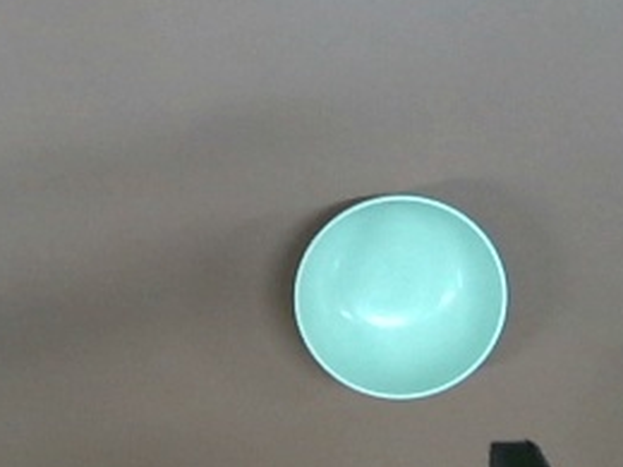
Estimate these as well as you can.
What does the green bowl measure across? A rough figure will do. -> Approximately 138 millimeters
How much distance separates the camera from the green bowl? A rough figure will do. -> Approximately 640 millimeters
